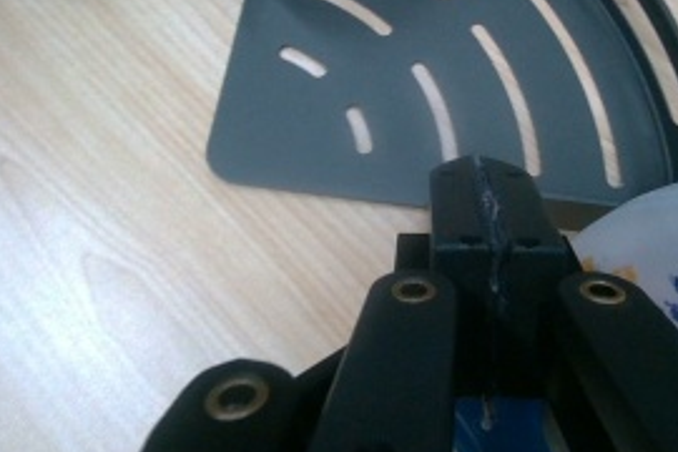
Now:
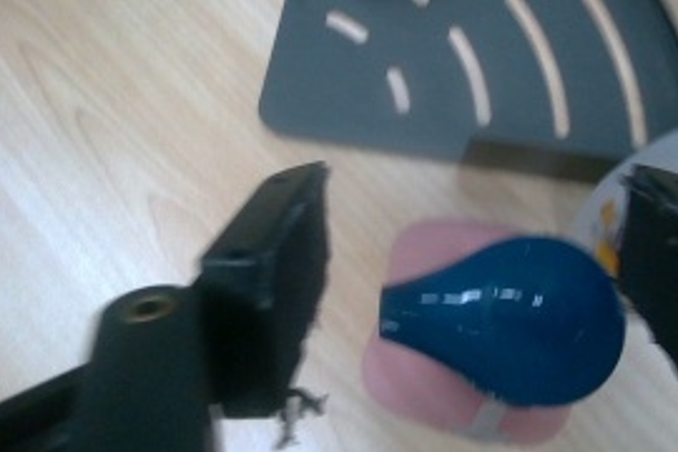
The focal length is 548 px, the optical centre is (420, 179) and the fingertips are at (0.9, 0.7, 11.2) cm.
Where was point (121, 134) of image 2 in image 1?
[50, 184]
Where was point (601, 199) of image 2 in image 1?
[585, 252]
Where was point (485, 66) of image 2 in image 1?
[451, 104]
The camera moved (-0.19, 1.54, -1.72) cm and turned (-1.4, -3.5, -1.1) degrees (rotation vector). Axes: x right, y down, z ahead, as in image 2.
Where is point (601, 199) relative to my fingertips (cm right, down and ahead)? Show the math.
Match in image 1: (585, 252)
Lens distortion: small
Without the rotation = (585, 252) rotated by (1.4, 3.5, 1.1) degrees = (620, 243)
Disparity in y = 243 − 199 = 44 px
Pixels from centre = 243 − 179 = 64 px
Depth = (focal length × move down − pixels from centre × move ahead) ÷ disparity = (548 × 1.54 − 64 × (-1.72)) ÷ 44 = (843.92 − (-110.08)) ÷ 44 = 954 ÷ 44 = 21.7 cm
Right of the camera = (x − centre x) × depth ÷ focal length = (601 − 420) × 21.7 ÷ 548 = 7.2 cm
Down from the camera = (y − centre y) × depth ÷ focal length = (199 − 179) × 21.7 ÷ 548 = 0.8 cm
Offset = (right, down, depth) − fingertips = (7.2, 0.8, 21.7) − (0.9, 0.7, 11.2) = (6.3, 0.1, 10.5) cm
If I closed now, would that point be between the fingertips? no
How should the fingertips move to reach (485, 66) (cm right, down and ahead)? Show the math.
Match in image 1: (451, 104)
Lens distortion: small
Without the rotation = (451, 104) rotated by (1.4, 3.5, 1.1) degrees = (486, 91)
Disparity in y = 91 − 66 = 25 px
Pixels from centre = 91 − 179 = -88 px
Depth = (focal length × move down − pixels from centre × move ahead) ÷ disparity = (548 × 1.54 − (-88) × (-1.72)) ÷ 25 = (843.92 − 151.36) ÷ 25 = 692.56 ÷ 25 = 27.7 cm
Right of the camera = (x − centre x) × depth ÷ focal length = (485 − 420) × 27.7 ÷ 548 = 3.3 cm
Down from the camera = (y − centre y) × depth ÷ focal length = (66 − 179) × 27.7 ÷ 548 = -5.7 cm
Offset = (right, down, depth) − fingertips = (3.3, -5.7, 27.7) − (0.9, 0.7, 11.2) = (2.4, -6.4, 16.5) cm
If I closed now, would that point be between the fingertips? no
